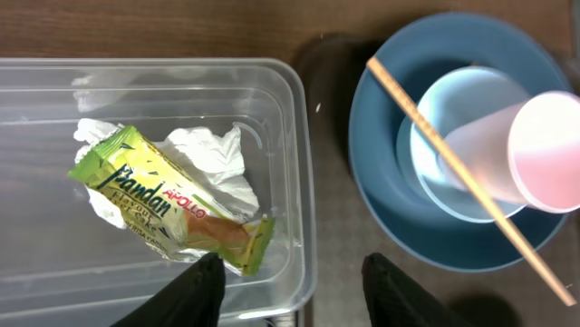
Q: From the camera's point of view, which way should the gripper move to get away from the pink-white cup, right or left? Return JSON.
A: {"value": "left"}
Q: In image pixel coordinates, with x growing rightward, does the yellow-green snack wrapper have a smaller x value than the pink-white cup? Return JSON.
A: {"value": "yes"}
